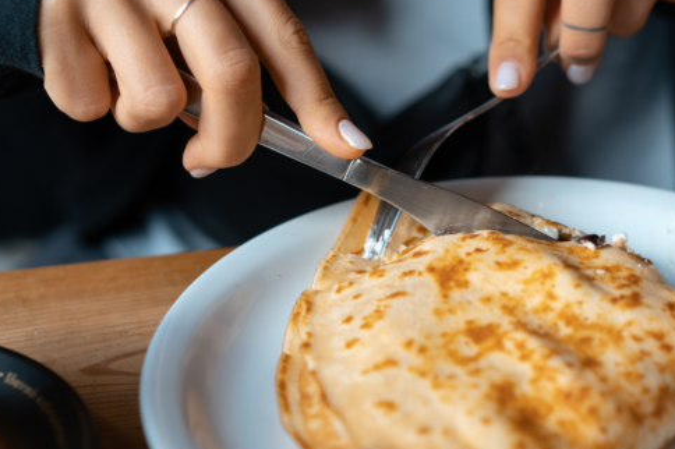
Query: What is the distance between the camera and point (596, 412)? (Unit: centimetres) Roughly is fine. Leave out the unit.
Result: 21
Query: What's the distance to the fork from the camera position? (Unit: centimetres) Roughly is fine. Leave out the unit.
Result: 33
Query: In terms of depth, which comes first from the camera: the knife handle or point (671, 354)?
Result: point (671, 354)
